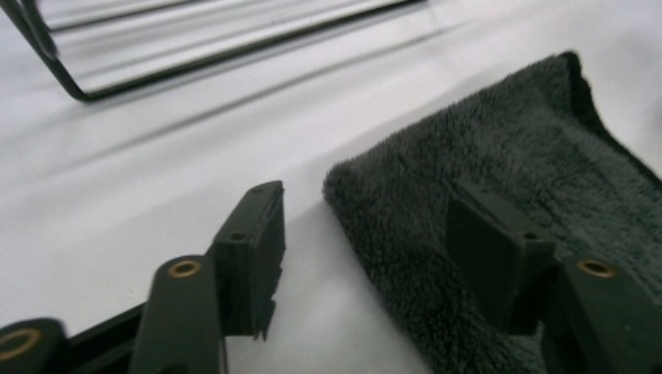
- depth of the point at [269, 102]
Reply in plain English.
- The camera's distance to the point at [269, 102] comes out to 5.9 inches.
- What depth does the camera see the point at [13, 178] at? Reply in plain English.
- The point at [13, 178] is at a depth of 4.5 inches.
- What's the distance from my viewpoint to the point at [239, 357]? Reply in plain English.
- Seen from the camera, the point at [239, 357] lies at a depth of 4.1 inches.
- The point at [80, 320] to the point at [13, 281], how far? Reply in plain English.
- Between the point at [80, 320] and the point at [13, 281], the distance is 0.9 inches.
